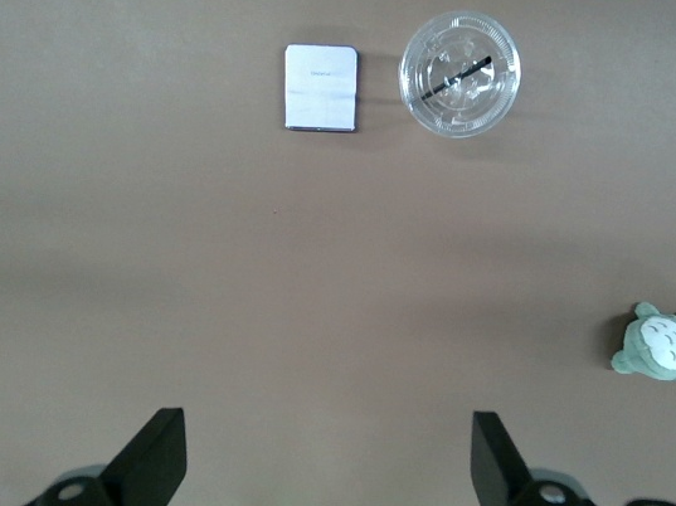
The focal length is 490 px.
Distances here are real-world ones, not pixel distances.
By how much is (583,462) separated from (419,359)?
0.915 ft

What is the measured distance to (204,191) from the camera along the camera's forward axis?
561mm

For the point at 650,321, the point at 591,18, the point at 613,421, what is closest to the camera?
the point at 591,18

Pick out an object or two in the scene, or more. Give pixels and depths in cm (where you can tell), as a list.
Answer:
- clear cup (460, 73)
- grey-green plush (659, 346): 52.9 cm

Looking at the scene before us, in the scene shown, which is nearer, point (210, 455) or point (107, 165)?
point (107, 165)

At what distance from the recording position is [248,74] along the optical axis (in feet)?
1.730

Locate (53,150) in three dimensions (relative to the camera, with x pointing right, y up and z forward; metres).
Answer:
(-0.314, 0.114, 0.552)

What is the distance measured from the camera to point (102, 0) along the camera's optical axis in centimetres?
51.1

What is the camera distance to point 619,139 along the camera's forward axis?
533 mm

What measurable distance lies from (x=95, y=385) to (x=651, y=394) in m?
0.717

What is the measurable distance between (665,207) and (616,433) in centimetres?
30.8

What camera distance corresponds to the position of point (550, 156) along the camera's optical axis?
0.541m

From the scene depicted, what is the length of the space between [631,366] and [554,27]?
0.409 meters

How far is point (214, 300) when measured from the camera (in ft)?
1.952

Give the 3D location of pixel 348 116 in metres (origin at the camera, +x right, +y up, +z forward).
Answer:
(0.011, 0.148, 0.525)

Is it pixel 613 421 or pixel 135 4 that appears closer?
pixel 135 4

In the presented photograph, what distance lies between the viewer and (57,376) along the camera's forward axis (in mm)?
626

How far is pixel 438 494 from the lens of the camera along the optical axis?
0.661m
